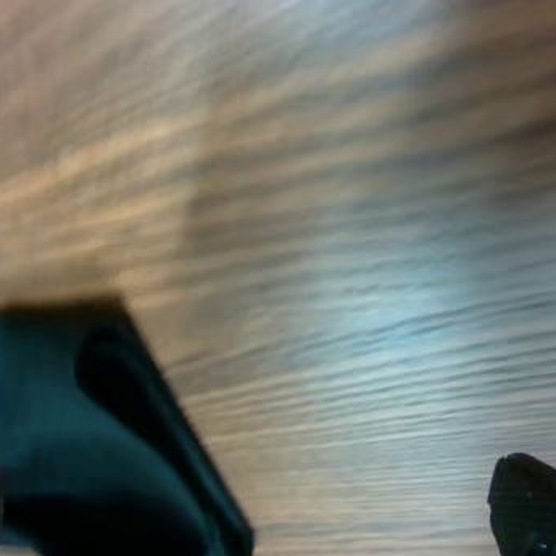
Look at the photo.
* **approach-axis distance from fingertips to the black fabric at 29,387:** 4 inches
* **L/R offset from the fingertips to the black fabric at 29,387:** left 3 inches
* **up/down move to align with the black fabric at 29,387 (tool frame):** down 2 inches
